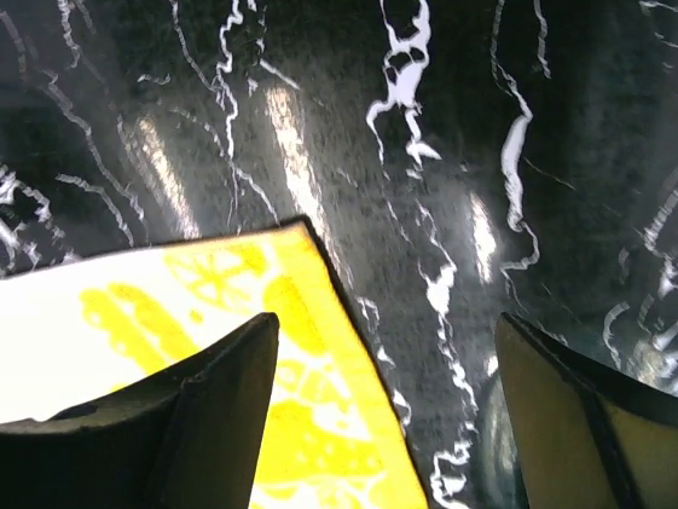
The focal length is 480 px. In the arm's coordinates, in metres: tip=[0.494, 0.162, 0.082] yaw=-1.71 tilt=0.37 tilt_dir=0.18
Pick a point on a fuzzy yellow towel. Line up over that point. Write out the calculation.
Fuzzy yellow towel: at (92, 325)
Where the gripper would land: (406, 226)
Error right in the picture: about -0.178 m
Error up in the picture: about -0.070 m
Picture right, in the arm's axes = (cos(yaw), sin(yaw)) = (cos(-1.71), sin(-1.71)) = (-0.139, -0.990)
Picture up, in the arm's axes = (-sin(yaw), cos(yaw)) = (0.990, -0.139)
Move = error right * picture right + error up * picture up = -0.178 * (-0.139, -0.990) + (-0.070) * (0.990, -0.139) = (-0.045, 0.186) m
New position = tip + move = (0.494, 0.162) + (-0.045, 0.186) = (0.449, 0.348) m
Length of the move = sqrt((-0.045)^2 + 0.186^2) = 0.191 m
Lined up before the move (within 0.02 m)? 0.191 >= 0.02, so no
